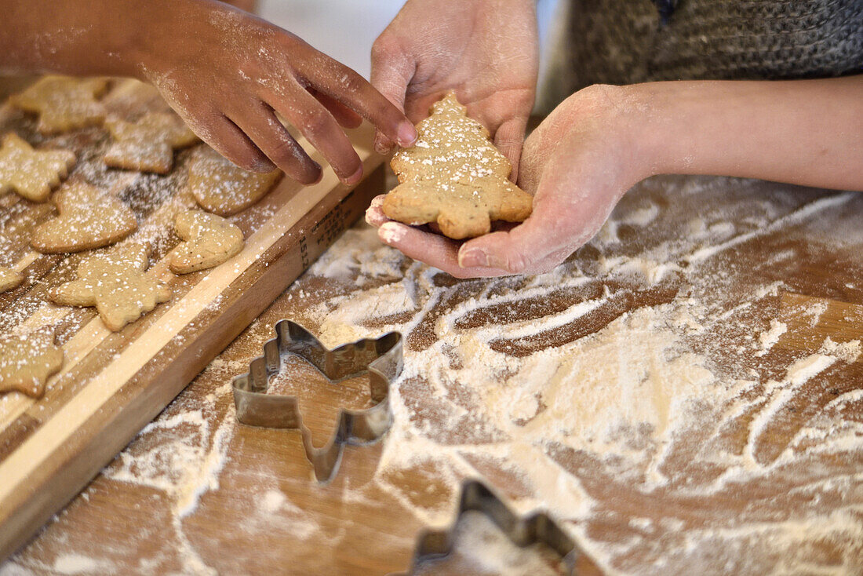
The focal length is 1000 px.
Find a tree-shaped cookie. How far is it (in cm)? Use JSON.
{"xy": [455, 176], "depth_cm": 48.0}
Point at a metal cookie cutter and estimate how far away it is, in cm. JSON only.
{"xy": [336, 371], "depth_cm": 45.6}
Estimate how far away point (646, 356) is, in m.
0.463
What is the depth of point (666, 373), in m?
0.454
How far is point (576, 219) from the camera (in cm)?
45.4
